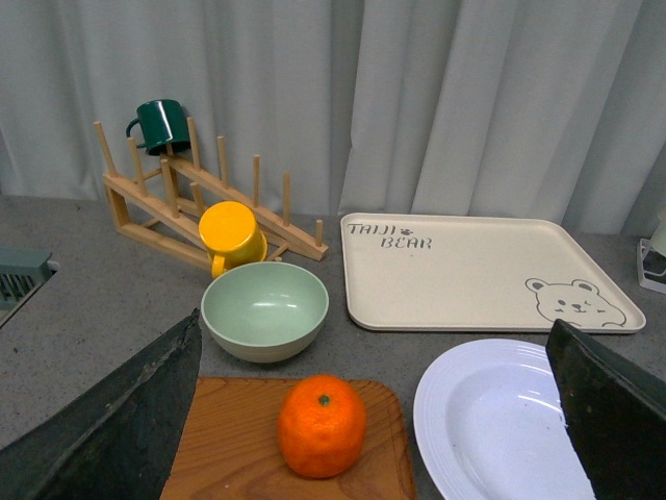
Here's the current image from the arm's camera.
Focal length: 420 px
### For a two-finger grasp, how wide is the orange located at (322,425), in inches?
2.7 inches

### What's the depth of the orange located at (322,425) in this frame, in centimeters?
30.4 centimeters

